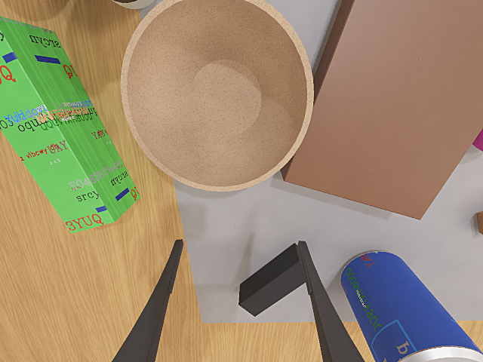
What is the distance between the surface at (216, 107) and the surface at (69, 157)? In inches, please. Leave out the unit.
4.9

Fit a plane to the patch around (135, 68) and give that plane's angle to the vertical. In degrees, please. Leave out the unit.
9

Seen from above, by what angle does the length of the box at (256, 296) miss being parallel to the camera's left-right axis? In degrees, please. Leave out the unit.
46

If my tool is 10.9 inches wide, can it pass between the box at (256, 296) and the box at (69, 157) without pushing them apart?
no

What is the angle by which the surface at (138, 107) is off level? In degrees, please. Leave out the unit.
77

